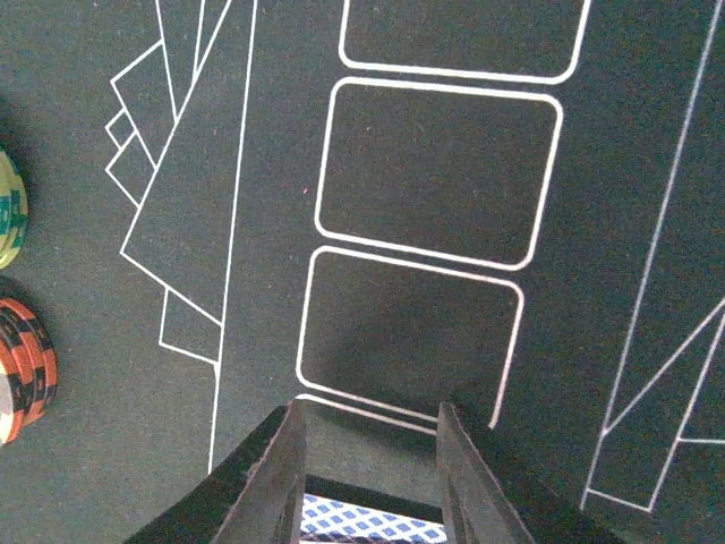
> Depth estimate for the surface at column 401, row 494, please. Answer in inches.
About 4.0 in
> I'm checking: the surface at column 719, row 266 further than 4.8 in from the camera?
No
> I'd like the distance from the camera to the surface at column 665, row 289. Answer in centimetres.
About 8.0 cm
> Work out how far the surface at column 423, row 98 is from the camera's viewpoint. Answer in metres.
About 0.088 m
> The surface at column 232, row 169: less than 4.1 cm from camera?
No
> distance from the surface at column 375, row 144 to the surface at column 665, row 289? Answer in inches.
About 2.4 in
